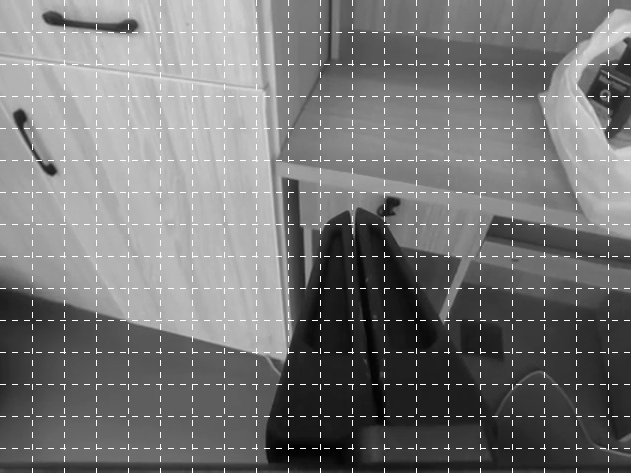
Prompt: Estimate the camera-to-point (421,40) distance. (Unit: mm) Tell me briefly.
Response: The distance from the camera to point (421,40) is 745 millimetres.

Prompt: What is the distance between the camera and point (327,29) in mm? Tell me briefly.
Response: Along the camera's viewing axis, point (327,29) is 663 millimetres out.

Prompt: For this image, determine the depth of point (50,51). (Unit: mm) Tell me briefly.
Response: Measured from the camera, point (50,51) is 500 millimetres away.

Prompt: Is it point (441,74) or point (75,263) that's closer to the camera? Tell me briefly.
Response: Comparing how far point (441,74) and point (75,263) are from the camera, the nearer is point (441,74).

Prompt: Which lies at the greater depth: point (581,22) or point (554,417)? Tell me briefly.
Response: Measured from the camera, the farther of point (581,22) and point (554,417) is point (554,417).

